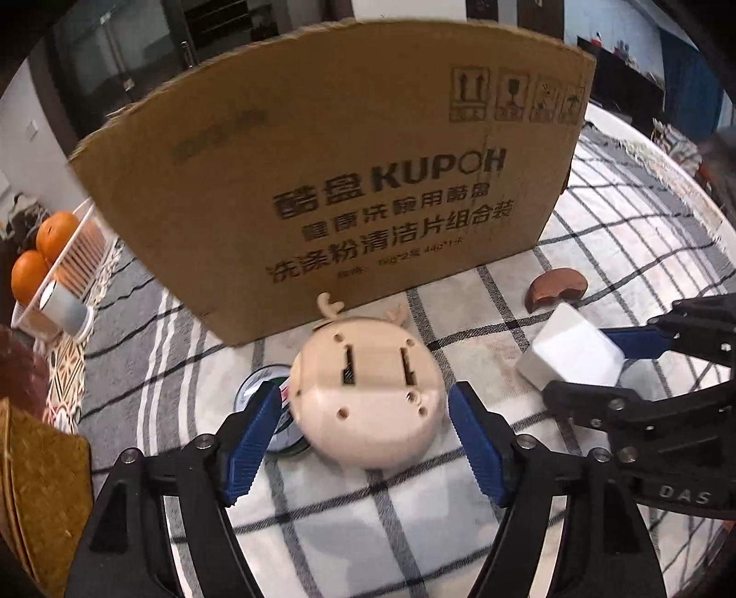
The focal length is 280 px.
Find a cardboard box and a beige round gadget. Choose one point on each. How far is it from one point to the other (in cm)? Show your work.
Cardboard box: at (361, 163), depth ≈ 9.2 cm
Beige round gadget: at (369, 399), depth ≈ 10.6 cm
Offset in the image plane ≈ 8.8 cm
Depth offset = 10.6 − 9.2 = 1.4 cm
Straight-line distance = √(offset in the image plane² + depth offset²) = √(8.8² + 1.4²) = 8.9 cm
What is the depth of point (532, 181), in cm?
12.0
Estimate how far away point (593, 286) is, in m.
0.160
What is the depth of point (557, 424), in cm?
12.0
